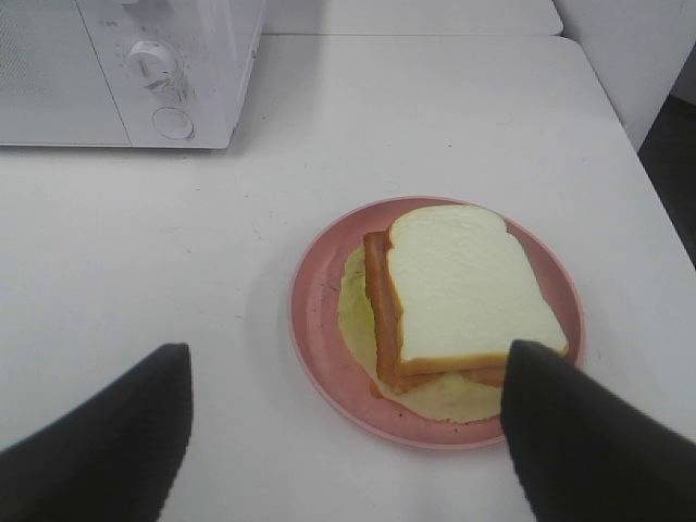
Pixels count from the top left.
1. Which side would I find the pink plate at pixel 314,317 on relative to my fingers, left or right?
left
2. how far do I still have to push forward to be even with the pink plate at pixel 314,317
25.2 centimeters
